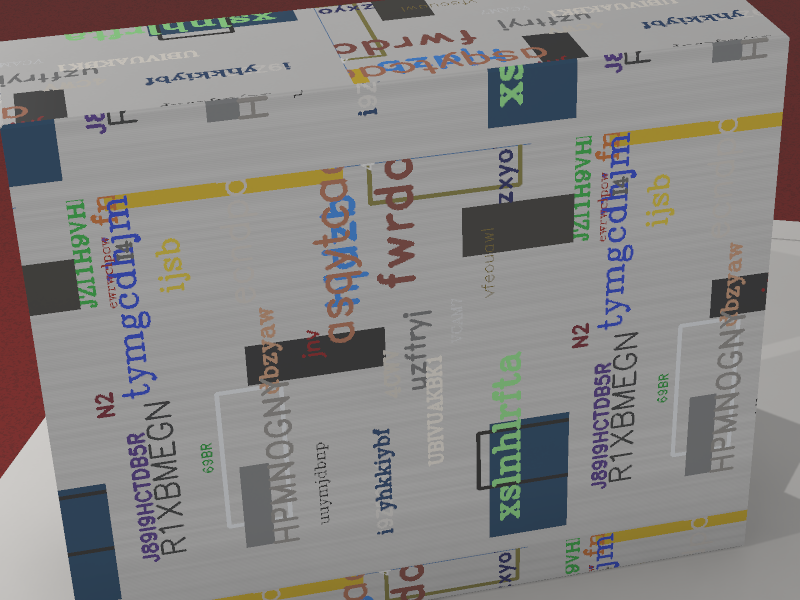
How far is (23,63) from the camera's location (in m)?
0.44

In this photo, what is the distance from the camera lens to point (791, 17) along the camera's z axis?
6.062ft

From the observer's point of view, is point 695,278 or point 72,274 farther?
point 695,278

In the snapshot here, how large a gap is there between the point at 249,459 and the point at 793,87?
1.31 meters

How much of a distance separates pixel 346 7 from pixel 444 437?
0.12 metres

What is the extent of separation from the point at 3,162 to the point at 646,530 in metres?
1.18

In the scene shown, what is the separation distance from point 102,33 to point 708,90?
0.525 feet

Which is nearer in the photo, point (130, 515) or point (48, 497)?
point (130, 515)

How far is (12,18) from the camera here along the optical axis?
1.92 m

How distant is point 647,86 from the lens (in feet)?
1.44

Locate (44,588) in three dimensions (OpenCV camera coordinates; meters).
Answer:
(-0.107, 0.087, 0.517)

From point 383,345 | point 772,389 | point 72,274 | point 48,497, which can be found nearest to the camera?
point 72,274

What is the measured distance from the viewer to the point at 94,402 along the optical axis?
0.45 m

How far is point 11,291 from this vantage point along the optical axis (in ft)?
4.51

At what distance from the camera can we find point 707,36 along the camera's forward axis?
442 millimetres

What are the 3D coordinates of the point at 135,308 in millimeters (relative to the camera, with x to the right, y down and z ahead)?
(-67, 2, 437)

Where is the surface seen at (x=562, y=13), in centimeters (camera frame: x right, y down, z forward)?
(4.3, -7.7, 45.9)

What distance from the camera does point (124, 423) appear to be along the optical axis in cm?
45.3

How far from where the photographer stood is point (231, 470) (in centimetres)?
46.8

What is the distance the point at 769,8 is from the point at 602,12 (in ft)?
4.84

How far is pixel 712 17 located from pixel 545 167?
61mm

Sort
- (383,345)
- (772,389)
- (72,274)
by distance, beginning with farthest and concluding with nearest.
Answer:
(772,389)
(383,345)
(72,274)
